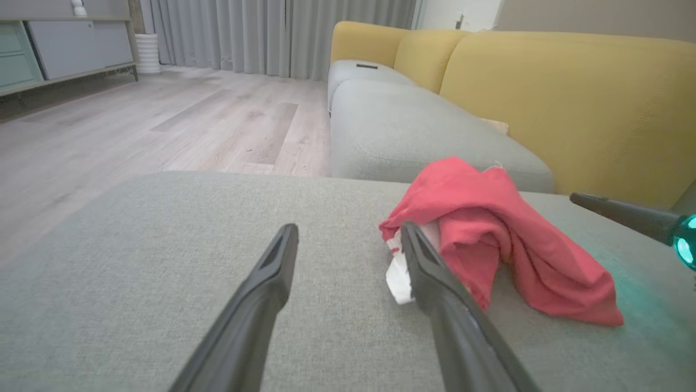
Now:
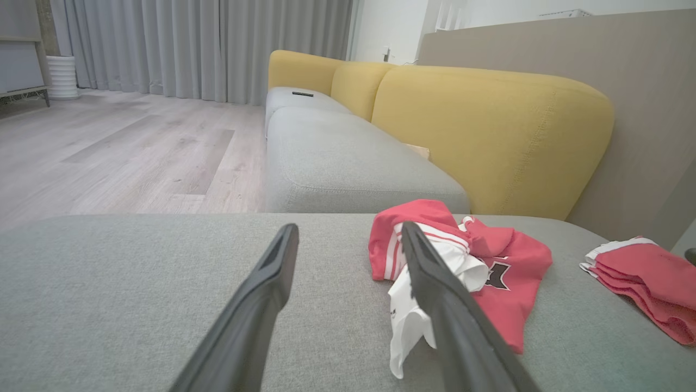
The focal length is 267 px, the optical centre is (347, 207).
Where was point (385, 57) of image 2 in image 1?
[457, 25]
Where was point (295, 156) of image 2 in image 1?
[366, 127]
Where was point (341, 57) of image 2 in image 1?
[407, 26]
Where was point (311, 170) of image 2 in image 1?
[384, 140]
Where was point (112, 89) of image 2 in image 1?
[188, 65]
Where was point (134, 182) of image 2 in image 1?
[212, 150]
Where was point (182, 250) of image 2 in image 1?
[279, 205]
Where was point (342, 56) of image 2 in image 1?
[408, 25]
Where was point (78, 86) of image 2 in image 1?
[160, 62]
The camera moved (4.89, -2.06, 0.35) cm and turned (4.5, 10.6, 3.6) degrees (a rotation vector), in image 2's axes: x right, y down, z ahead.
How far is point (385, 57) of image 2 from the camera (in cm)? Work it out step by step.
Match in image 1: (457, 25)
Lens distortion: small
Without the rotation = (457, 25) rotated by (-4.5, -10.6, -3.6) degrees = (389, 58)
Shift in x = 389 - 385 = 4 px, too small to triangulate
Depth ≈ 221.5 cm
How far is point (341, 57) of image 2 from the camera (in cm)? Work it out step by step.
Match in image 1: (407, 26)
Lens distortion: small
Without the rotation = (407, 26) rotated by (-4.5, -10.6, -3.6) degrees = (345, 57)
Shift in x = 345 - 341 = 4 px, too small to triangulate
Depth ≈ 339.6 cm
